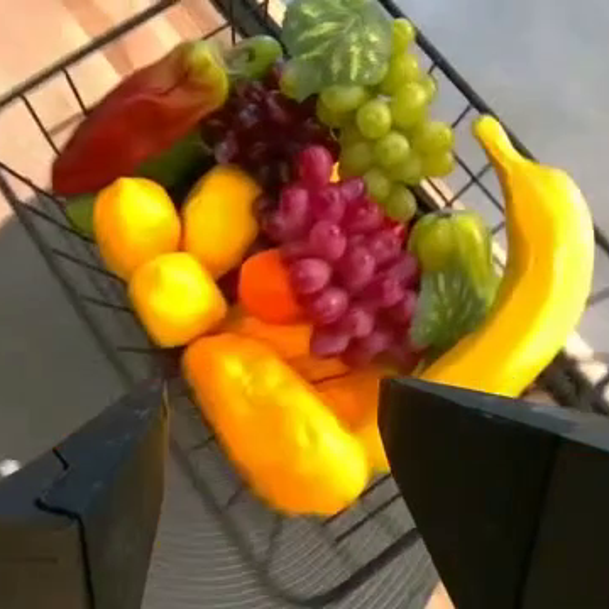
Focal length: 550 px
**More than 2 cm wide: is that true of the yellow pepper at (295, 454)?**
Yep.

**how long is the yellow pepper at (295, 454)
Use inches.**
close to 4.3 in

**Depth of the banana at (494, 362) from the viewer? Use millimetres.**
I'd estimate 256 mm.

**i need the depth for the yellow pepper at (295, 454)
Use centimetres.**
26.0 cm or so.

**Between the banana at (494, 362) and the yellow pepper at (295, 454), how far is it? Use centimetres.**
The distance is about 10.3 cm.

